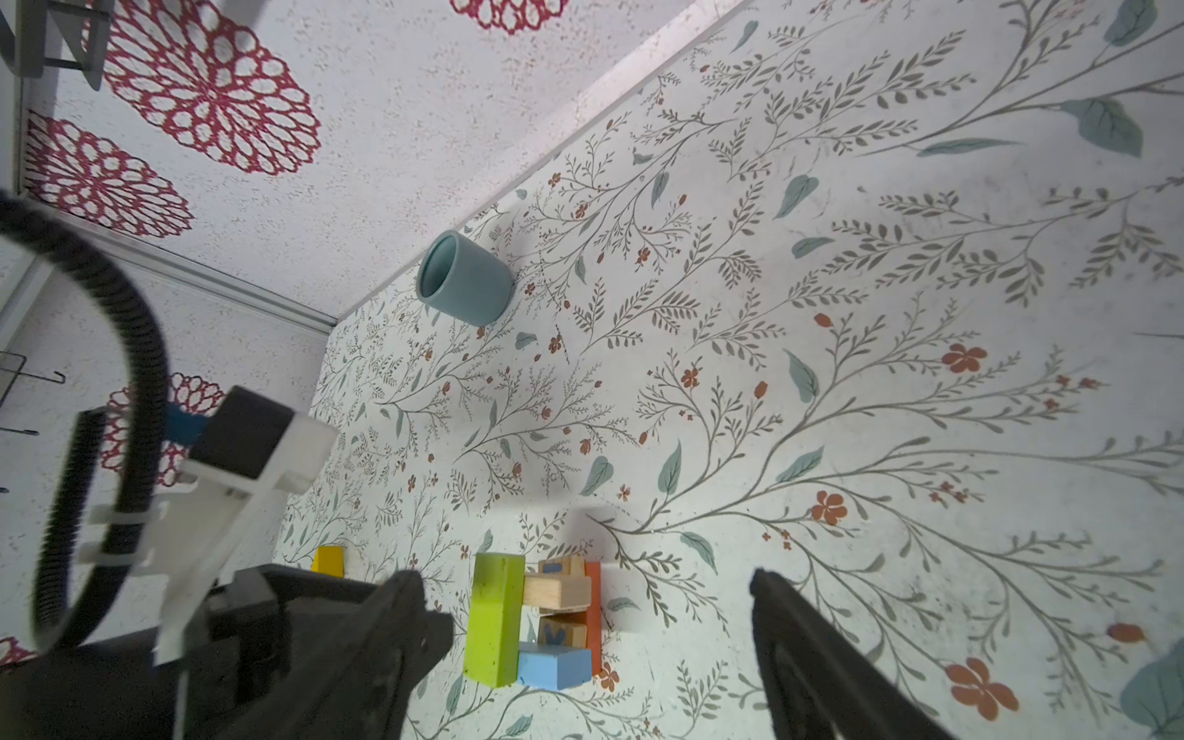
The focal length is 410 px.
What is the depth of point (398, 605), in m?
0.083
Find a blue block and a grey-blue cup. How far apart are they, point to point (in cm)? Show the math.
Blue block: pixel (552, 666), depth ≈ 21.5 cm
Grey-blue cup: pixel (462, 281), depth ≈ 40.2 cm
Gap across the image ≈ 24.4 cm
Depth gap = 40.2 - 21.5 = 18.7 cm
Distance = sqrt(gap across the image^2 + depth gap^2) = sqrt(24.4^2 + 18.7^2) = 30.7 cm
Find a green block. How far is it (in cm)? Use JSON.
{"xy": [499, 571], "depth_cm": 23.7}
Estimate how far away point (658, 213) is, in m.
0.347
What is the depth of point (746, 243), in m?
0.286
